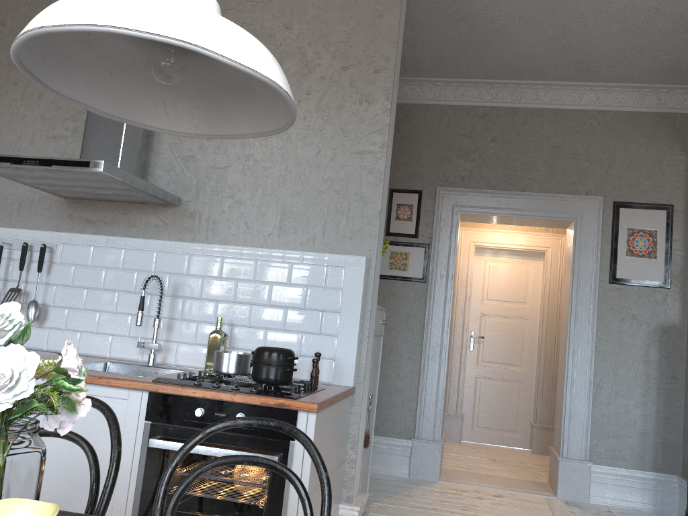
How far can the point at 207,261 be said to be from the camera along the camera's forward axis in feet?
10.4

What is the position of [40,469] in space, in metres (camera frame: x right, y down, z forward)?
(-0.53, 0.34, 0.96)

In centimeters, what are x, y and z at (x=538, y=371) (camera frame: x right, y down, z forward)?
(185, 124, 651)

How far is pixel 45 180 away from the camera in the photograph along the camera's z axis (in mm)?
2917

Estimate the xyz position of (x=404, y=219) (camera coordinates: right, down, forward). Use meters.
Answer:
(0.29, -0.33, 5.09)

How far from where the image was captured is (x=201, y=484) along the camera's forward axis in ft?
7.55

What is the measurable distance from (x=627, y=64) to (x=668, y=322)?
6.57ft

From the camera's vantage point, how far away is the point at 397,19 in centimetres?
324

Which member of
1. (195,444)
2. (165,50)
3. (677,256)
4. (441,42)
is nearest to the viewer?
(165,50)

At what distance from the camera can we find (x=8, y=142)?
3.52 meters

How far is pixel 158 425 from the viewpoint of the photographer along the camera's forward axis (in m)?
2.36

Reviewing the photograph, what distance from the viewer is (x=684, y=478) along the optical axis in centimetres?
441

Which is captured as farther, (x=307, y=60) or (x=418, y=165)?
(x=418, y=165)

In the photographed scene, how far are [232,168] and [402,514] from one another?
2.39m

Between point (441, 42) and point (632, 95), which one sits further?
point (632, 95)

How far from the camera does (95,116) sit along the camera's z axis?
318 centimetres

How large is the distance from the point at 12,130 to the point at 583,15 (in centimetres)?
362

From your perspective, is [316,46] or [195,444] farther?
[316,46]

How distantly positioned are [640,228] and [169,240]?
11.9 ft

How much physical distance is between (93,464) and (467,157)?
4203 millimetres

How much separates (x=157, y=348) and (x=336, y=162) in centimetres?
134

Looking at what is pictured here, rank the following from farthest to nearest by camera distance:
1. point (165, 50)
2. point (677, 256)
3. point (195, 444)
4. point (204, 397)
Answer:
point (677, 256) → point (204, 397) → point (195, 444) → point (165, 50)

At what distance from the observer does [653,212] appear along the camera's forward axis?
4781mm
